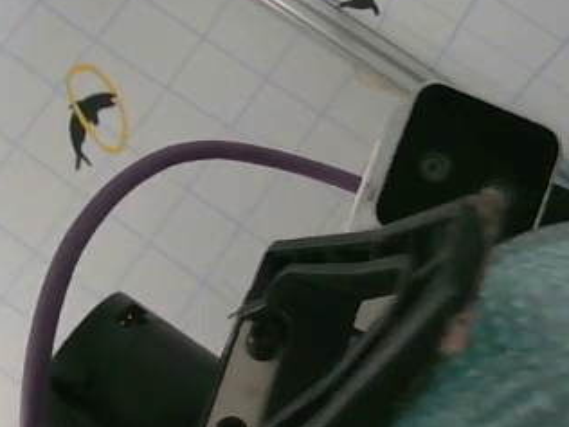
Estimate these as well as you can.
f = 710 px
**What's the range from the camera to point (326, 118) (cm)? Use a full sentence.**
Point (326, 118) lies at roughly 82 cm from the camera.

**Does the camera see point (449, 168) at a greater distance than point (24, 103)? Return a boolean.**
false

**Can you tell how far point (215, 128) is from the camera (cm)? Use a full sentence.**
Measured from the camera, point (215, 128) is 82 cm away.

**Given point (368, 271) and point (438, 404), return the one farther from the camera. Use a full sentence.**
When point (368, 271) and point (438, 404) are compared by camera distance, the farther is point (368, 271).

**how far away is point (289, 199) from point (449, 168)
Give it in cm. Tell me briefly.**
Straight-line distance, point (449, 168) to point (289, 199): 62 cm.

